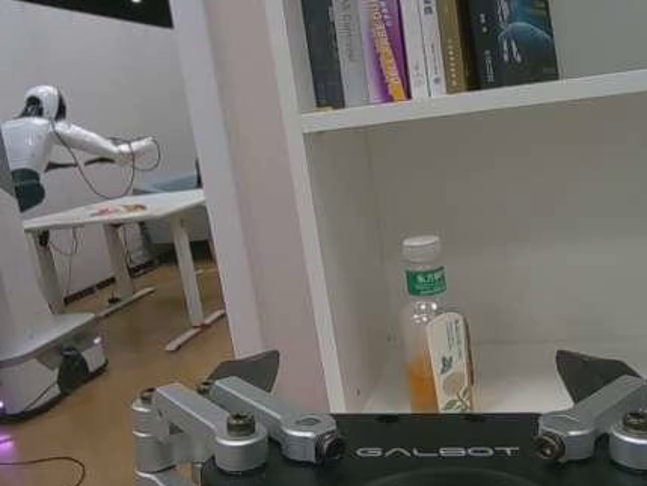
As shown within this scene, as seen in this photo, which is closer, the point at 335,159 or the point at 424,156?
the point at 335,159

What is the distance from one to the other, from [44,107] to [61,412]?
1.477 metres

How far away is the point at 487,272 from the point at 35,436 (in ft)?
7.712

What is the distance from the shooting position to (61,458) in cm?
233.3

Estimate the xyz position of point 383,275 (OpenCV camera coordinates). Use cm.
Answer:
(8.6, 4.5, 83.0)

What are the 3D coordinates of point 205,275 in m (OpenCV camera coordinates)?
(-0.902, 0.251, 4.772)

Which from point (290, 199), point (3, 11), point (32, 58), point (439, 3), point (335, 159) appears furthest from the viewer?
point (32, 58)

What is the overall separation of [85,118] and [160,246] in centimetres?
139.6

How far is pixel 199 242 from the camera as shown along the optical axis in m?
5.003

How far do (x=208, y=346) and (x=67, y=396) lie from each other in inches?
27.24

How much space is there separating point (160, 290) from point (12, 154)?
1895mm

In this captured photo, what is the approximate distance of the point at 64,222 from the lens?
3.453 m

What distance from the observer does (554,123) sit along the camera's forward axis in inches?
28.43

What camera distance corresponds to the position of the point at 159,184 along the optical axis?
479.2 centimetres

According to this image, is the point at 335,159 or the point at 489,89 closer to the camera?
the point at 489,89

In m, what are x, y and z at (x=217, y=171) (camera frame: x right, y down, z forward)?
(-0.152, -0.106, 0.890)

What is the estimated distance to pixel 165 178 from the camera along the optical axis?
5.414 m

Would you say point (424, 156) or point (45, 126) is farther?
point (45, 126)

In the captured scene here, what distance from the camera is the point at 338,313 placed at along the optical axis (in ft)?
2.090

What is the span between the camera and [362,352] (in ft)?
2.323

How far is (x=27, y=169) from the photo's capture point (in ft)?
9.544

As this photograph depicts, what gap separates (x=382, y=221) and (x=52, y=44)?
4698 mm

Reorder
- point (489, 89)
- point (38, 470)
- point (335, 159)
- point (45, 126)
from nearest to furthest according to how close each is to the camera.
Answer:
point (489, 89) < point (335, 159) < point (38, 470) < point (45, 126)
